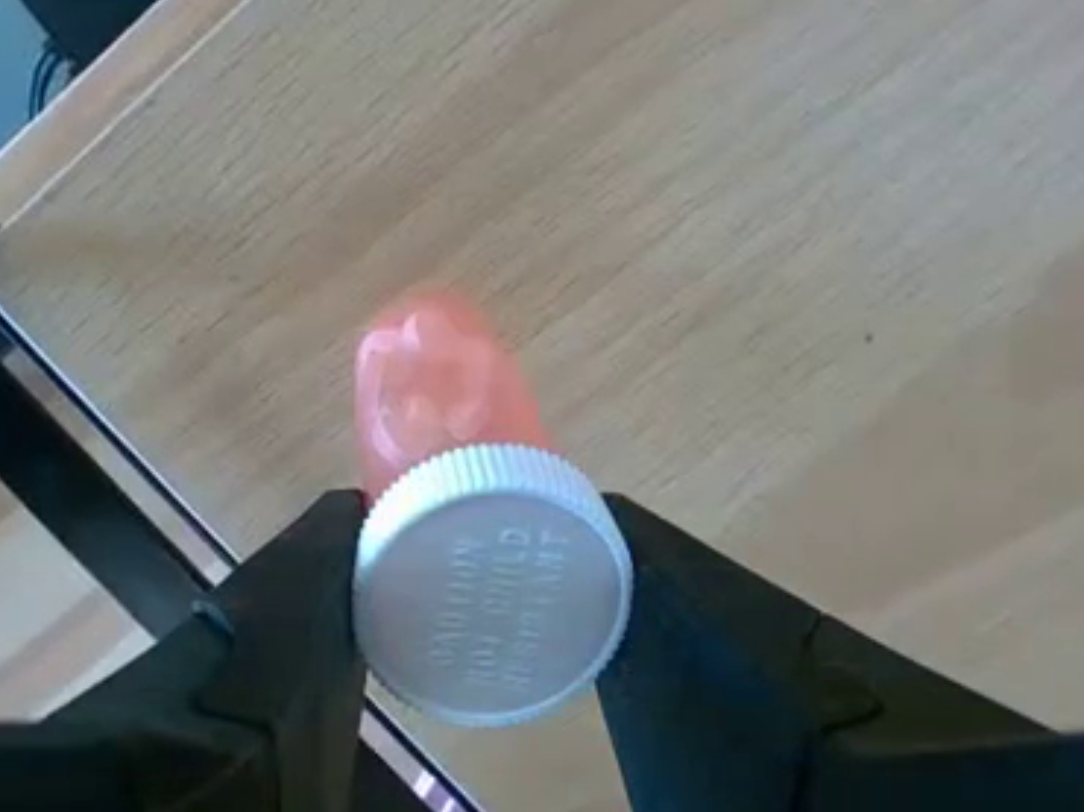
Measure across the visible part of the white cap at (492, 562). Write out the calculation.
Actual size ≈ 2.6 cm
Edge pixels: (492, 447), (492, 725)
Size in pixels = 725 - 447 = 278 px
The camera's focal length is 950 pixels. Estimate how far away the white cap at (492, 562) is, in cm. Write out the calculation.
Depth = focal length × actual size / size in pixels = 950 × 2.6 / 278 = 8.9 cm
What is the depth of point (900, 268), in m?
0.153
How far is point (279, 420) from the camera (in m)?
0.155
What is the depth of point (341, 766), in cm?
8.4
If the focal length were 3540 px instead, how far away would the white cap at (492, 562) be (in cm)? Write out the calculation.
Depth = focal length × actual size / size in pixels = 3540 × 2.6 / 278 = 33.1 cm
